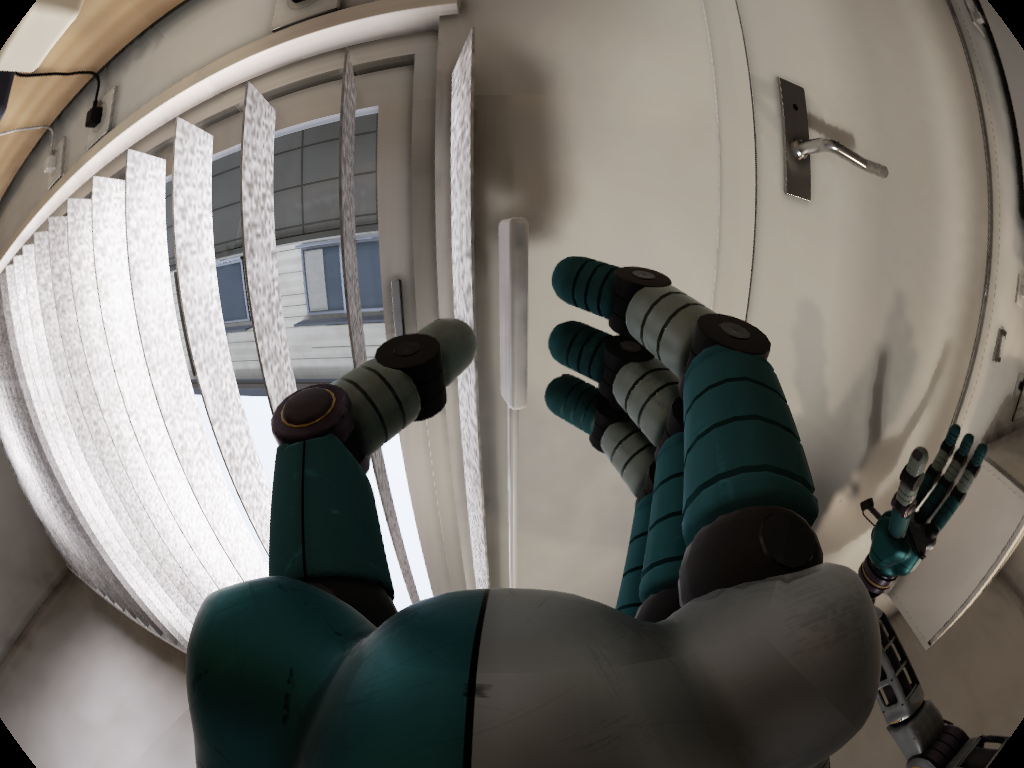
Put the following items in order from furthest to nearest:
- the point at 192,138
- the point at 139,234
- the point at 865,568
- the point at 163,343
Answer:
the point at 865,568 > the point at 163,343 > the point at 139,234 > the point at 192,138

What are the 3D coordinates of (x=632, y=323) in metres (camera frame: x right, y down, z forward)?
(0.049, -0.025, 0.143)

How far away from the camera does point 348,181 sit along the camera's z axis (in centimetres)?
24.6

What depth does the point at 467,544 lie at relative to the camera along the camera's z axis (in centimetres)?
45.0

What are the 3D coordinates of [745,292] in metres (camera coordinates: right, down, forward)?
(0.245, -0.096, 0.326)

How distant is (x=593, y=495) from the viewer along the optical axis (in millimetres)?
417

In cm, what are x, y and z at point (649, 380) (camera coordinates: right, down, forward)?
(5.9, -0.2, 15.1)

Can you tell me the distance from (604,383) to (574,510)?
29.3cm

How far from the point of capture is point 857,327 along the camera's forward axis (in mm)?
345

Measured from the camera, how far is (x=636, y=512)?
15.2 cm

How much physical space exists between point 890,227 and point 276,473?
0.689 meters

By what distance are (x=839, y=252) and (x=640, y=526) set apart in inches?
17.90

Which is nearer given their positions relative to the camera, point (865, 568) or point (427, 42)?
point (427, 42)

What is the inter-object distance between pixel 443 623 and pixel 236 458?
0.428 meters

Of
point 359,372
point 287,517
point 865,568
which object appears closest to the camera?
point 287,517

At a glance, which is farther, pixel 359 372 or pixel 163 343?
pixel 163 343

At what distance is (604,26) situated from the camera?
0.224 metres

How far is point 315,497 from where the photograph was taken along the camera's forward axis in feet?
0.307

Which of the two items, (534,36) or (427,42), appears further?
(427,42)

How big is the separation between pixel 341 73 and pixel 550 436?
0.472 meters

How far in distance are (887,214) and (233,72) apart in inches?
33.37

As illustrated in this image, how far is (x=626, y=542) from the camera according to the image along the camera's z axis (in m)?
0.450

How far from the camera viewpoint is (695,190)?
0.287 m
